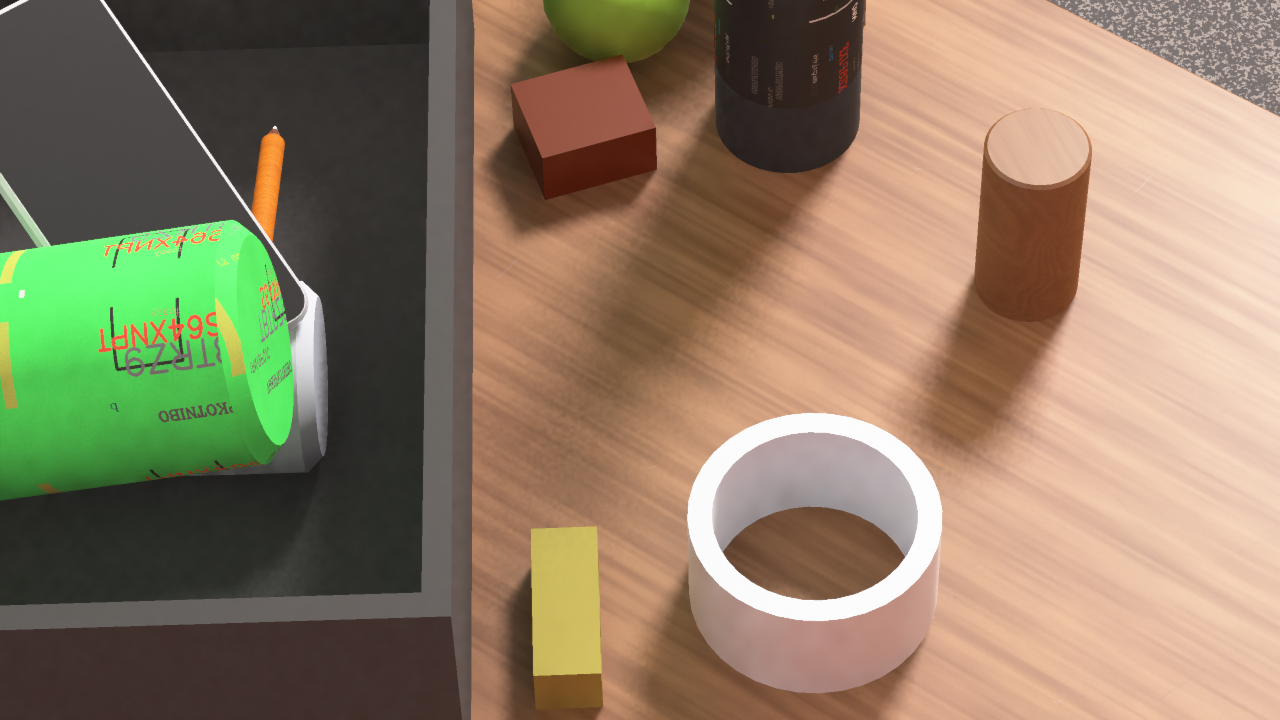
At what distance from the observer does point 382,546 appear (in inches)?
58.28

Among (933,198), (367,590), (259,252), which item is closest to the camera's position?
(259,252)

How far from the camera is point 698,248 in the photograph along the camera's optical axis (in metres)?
1.57

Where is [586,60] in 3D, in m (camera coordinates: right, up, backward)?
(-0.023, 0.126, -1.634)

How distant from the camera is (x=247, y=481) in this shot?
1500 millimetres

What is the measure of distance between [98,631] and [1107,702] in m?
0.38

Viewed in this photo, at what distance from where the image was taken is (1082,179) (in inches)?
58.48

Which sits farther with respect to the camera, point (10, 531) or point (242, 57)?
point (242, 57)

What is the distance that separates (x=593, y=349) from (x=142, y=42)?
0.816 ft

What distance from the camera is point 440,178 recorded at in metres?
1.44

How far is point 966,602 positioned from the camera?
4.798 ft

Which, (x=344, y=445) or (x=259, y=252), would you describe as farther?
(x=344, y=445)

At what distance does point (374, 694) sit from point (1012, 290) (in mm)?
328

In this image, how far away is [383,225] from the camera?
5.175 feet

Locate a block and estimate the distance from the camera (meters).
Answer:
(584, 127), 1.576 meters

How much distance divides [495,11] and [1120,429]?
1.100 ft

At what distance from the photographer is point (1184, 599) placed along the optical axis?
4.793 feet

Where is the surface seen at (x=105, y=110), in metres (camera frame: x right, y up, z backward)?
(-0.199, 0.093, -1.450)
